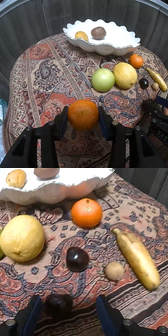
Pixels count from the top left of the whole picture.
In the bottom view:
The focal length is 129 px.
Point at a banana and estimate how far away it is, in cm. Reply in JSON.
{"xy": [137, 257], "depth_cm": 14.1}
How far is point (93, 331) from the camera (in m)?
0.118
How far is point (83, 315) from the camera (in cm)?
12.8
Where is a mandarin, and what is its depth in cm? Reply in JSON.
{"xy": [86, 213], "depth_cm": 16.7}
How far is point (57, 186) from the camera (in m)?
0.150
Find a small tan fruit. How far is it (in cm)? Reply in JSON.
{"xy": [114, 271], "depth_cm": 13.6}
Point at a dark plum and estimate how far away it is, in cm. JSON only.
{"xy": [58, 304], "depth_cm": 11.5}
